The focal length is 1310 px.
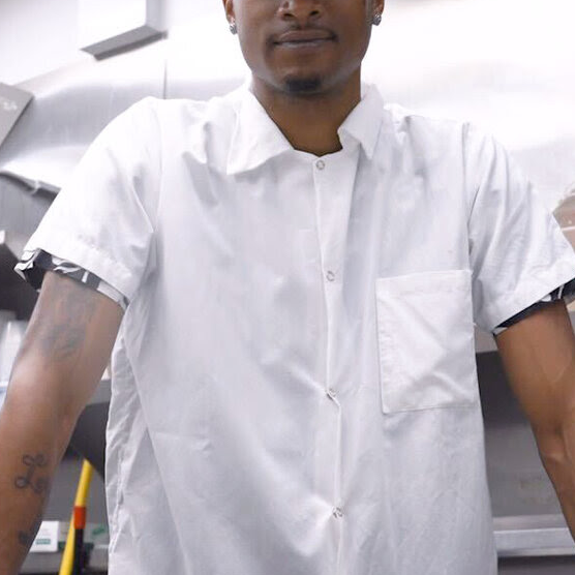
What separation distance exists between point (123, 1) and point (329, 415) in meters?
2.60

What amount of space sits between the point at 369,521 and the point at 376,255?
0.29 metres

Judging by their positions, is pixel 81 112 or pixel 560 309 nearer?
pixel 560 309

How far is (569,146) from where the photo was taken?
2.75m

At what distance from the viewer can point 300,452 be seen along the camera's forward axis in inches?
50.9

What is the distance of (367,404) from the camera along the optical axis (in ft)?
4.30

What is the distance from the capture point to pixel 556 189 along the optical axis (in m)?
2.76

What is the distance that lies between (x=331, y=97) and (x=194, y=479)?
0.44 meters

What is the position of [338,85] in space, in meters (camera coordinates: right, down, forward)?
(0.05, -0.22, 1.40)

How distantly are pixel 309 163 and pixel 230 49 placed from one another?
6.69ft

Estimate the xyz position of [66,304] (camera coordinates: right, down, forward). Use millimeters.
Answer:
(-213, 16, 1264)

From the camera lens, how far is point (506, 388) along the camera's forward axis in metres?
2.71

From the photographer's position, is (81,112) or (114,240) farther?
(81,112)

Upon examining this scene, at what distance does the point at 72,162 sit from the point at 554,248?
2478mm

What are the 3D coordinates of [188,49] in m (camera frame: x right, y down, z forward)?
(-0.26, -0.64, 3.48)

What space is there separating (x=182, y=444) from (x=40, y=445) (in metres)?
0.18

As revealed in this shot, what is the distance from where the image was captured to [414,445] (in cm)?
132

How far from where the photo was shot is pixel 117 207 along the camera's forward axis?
4.35ft

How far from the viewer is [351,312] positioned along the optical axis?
4.48 feet

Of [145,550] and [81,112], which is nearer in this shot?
[145,550]

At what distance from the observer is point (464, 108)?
116 inches
